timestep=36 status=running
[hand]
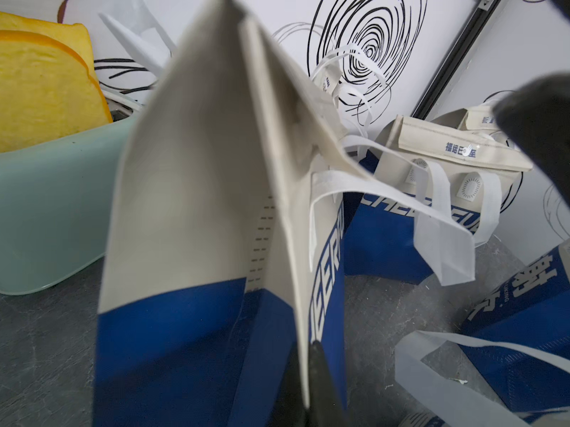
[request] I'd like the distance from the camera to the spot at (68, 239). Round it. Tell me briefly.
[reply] Approximately 30 cm.
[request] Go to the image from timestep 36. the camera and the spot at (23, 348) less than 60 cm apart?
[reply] yes
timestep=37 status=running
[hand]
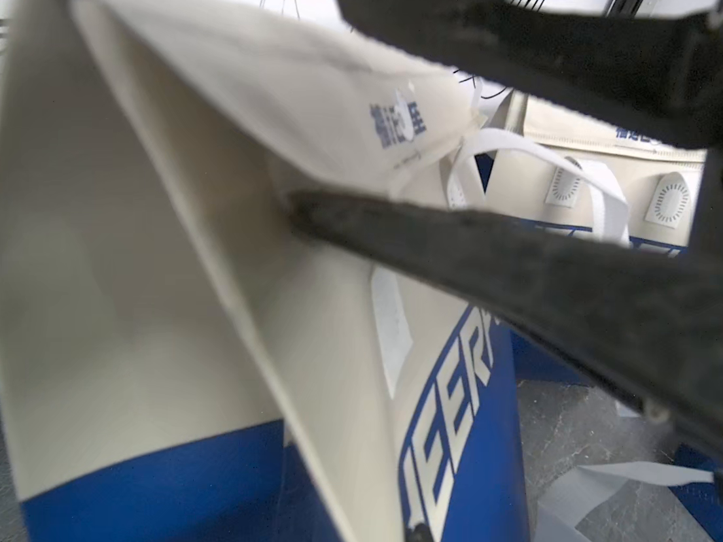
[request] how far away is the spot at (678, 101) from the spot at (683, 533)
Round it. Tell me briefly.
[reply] Estimated: 45 cm.
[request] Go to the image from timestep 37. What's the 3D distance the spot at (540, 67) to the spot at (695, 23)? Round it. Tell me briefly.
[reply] Estimated: 3 cm.
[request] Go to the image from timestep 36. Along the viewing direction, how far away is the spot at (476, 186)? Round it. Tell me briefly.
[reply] I'd say 31 cm.
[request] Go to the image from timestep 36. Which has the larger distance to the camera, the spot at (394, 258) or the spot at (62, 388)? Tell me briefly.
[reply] The spot at (394, 258) is the more distant one.
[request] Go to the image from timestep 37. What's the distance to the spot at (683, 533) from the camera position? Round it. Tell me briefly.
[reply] About 36 cm from the camera.
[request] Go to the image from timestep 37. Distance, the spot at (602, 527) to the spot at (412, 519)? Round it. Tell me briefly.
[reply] Best guess: 37 cm.
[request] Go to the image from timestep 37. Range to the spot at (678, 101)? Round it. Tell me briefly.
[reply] It's roughly 8 cm from the lens.
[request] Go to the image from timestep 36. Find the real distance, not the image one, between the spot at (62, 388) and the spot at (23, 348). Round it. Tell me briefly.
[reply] 6 cm or so.
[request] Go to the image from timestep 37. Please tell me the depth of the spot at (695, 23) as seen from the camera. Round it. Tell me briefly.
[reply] About 7 cm from the camera.
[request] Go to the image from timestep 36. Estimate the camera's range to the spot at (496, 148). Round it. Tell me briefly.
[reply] That's 29 cm.
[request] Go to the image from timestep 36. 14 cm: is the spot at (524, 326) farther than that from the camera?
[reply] yes
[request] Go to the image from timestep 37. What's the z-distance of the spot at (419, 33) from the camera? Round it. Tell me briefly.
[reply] 7 cm, roughly.
